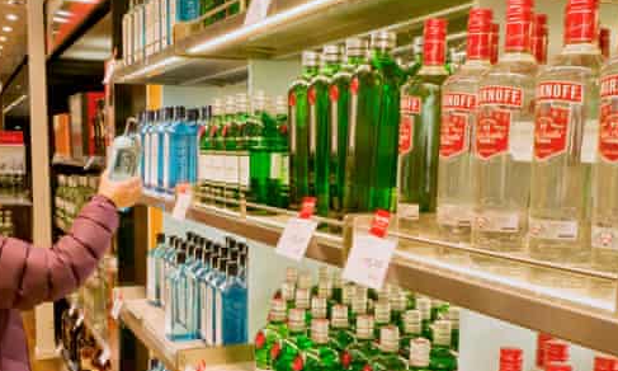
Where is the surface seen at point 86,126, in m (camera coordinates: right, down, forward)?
(-1.44, -0.38, 4.78)

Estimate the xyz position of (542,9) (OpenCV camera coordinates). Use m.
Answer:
(0.38, -0.28, 1.23)

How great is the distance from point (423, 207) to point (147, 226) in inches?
84.0

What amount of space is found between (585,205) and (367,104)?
579mm

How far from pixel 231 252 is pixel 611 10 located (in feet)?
4.60

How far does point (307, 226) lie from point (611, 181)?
577 mm

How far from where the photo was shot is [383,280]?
1.04 metres

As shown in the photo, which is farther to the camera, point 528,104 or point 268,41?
point 268,41

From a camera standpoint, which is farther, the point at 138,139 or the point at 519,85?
the point at 138,139

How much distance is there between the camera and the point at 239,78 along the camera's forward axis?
2.87 metres

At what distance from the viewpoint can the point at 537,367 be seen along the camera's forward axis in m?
1.15

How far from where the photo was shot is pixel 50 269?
6.92ft

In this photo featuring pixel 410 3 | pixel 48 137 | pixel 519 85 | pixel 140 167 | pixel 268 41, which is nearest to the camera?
pixel 519 85

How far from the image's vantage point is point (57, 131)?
577 centimetres

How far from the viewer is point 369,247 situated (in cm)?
110

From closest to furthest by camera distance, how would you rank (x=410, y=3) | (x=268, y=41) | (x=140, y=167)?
(x=410, y=3)
(x=268, y=41)
(x=140, y=167)

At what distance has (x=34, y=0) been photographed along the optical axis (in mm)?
6024

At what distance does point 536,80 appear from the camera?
98 centimetres

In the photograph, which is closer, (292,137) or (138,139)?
(292,137)

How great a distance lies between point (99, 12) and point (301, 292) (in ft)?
10.1

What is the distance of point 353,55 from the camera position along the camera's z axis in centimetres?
148

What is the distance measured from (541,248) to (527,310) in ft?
0.51

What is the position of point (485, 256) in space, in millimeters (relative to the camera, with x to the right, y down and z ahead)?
(210, 85, 884)
